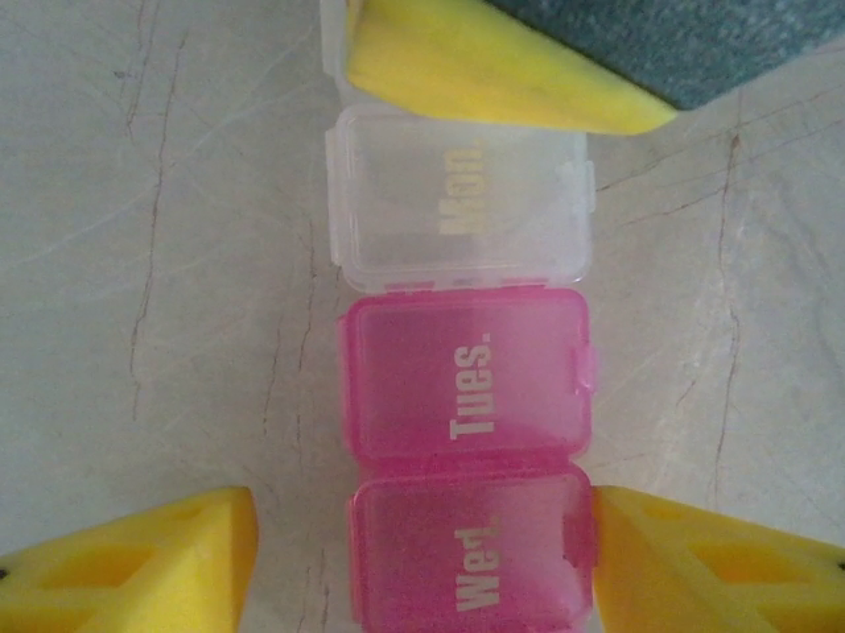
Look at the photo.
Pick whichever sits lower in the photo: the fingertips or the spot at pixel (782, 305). The fingertips.
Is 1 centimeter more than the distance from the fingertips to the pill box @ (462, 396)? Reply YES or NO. NO.
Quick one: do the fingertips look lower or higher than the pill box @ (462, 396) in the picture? Lower.
